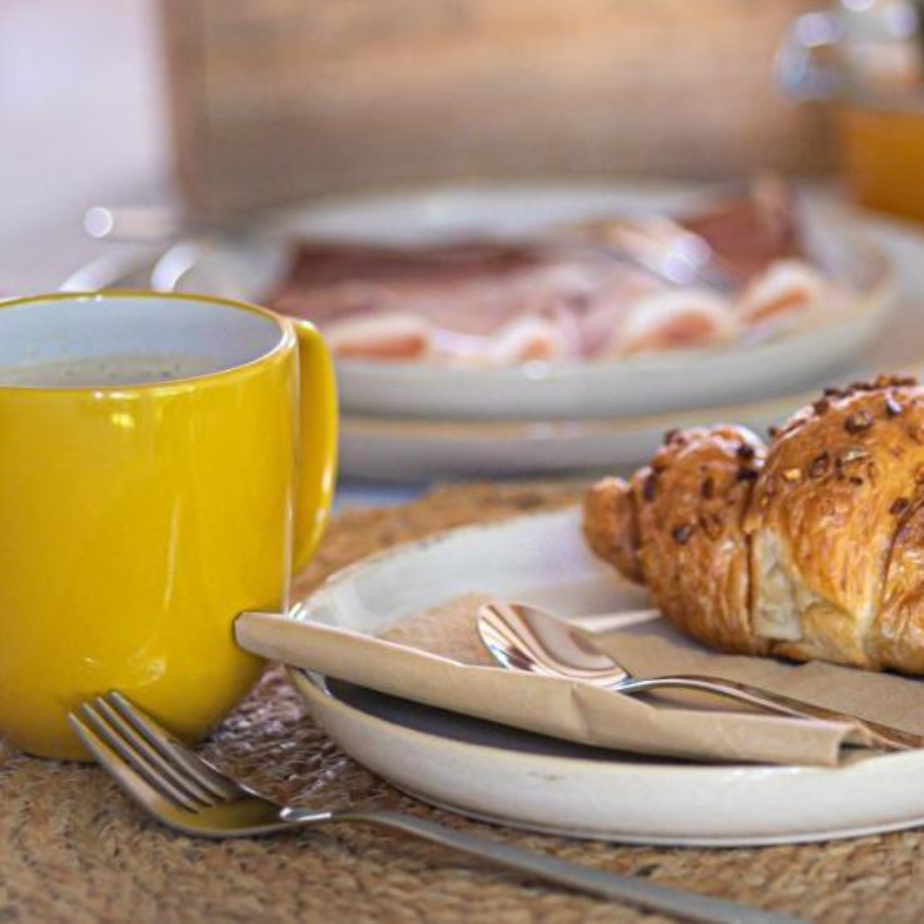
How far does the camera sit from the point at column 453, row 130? Looks like 134.6 centimetres.
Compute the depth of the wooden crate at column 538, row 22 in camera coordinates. Maybe 134.3 centimetres.
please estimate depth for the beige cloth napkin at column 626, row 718 It's about 78.2 centimetres away.
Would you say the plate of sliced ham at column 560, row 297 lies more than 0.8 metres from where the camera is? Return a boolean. True
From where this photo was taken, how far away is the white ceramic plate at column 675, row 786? Its depth is about 77.3 centimetres.
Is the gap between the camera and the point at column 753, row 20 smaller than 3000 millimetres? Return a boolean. True
